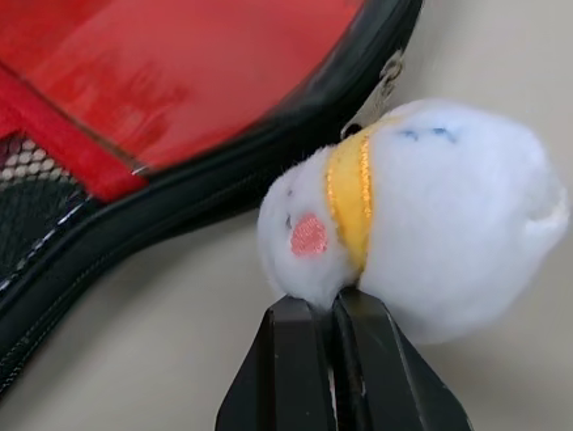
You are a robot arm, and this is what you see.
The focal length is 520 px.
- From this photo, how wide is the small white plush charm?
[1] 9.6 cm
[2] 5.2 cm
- 2
